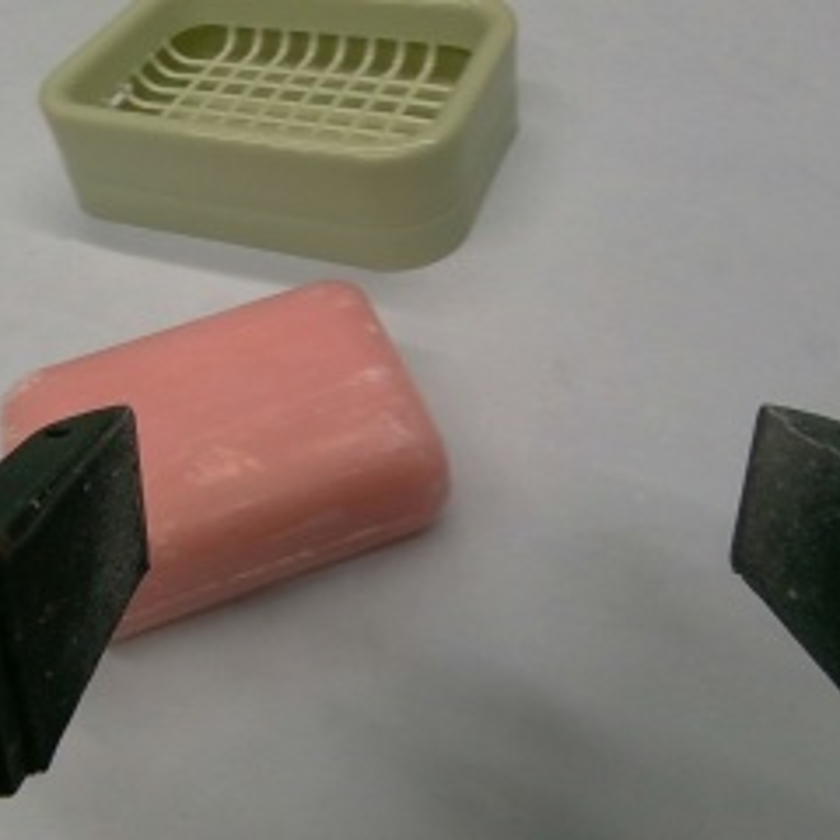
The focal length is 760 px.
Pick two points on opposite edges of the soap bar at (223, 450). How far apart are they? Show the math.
True size ≈ 5.3 cm
Edge pixels: (179, 327), (272, 584)
Size in the image = √((272 - 179)² + (584 - 327)²) = 273 px
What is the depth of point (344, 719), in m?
0.131
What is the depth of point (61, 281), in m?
0.208
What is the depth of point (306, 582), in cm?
14.7
